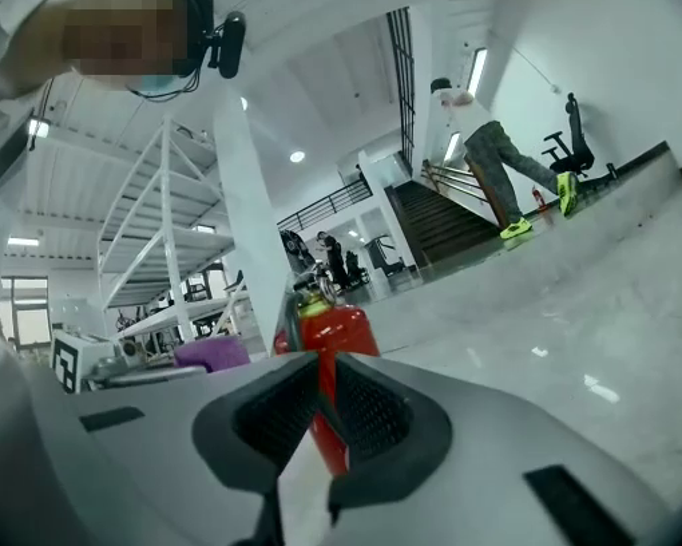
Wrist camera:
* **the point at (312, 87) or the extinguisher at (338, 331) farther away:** The point at (312, 87).
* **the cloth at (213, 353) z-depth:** 15.8 cm.
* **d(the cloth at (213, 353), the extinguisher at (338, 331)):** 12.6 cm.
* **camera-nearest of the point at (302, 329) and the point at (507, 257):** The point at (302, 329).
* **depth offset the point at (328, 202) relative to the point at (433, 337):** 621.6 cm.
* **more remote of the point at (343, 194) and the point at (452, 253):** The point at (343, 194).
